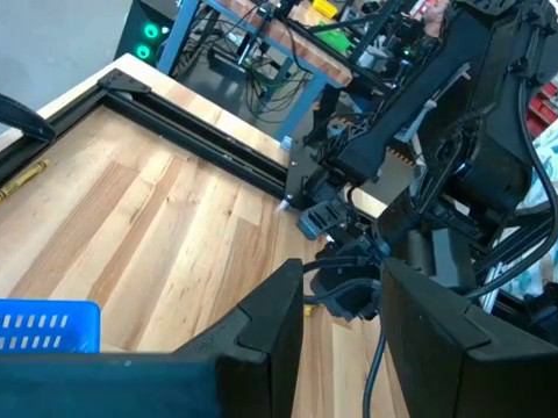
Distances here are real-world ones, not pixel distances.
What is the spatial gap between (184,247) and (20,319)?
0.198 m

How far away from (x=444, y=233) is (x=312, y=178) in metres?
0.369

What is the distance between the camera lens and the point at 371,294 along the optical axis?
1.128ft

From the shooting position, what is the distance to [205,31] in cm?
266.5

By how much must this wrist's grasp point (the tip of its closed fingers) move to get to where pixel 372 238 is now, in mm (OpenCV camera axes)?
(74, 9, 259)

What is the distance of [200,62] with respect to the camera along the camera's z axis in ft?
8.829

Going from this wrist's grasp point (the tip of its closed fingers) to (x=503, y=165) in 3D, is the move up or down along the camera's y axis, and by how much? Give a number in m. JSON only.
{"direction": "up", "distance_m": 0.055}

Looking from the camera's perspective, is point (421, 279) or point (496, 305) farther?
point (496, 305)

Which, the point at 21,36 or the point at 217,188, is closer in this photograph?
the point at 217,188

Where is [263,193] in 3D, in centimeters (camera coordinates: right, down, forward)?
(-2.5, -2.6, 63.4)

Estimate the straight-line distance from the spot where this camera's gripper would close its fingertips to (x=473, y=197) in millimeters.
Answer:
238

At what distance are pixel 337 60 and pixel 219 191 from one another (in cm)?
124.5

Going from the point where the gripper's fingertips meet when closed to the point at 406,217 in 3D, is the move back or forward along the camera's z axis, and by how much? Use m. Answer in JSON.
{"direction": "forward", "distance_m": 0.218}

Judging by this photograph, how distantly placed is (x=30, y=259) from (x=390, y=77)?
1.708 m

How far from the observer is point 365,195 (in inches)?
32.33

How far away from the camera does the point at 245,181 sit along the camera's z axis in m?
0.631

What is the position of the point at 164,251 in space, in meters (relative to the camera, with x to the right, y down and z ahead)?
(-0.132, 0.049, 0.449)

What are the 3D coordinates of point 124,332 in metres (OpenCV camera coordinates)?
(-0.143, 0.116, 0.363)

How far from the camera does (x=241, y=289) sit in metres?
0.469

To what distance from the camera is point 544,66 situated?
0.337m

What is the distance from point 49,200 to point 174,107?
0.280 metres

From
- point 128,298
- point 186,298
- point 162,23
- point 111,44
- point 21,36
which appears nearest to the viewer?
point 128,298

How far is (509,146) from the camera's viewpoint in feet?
0.970

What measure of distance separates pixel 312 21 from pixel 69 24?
1624 mm

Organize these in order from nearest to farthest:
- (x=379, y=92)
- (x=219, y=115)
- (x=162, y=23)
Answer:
(x=219, y=115) < (x=379, y=92) < (x=162, y=23)

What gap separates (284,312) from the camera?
72 millimetres

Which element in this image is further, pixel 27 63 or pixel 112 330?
pixel 27 63
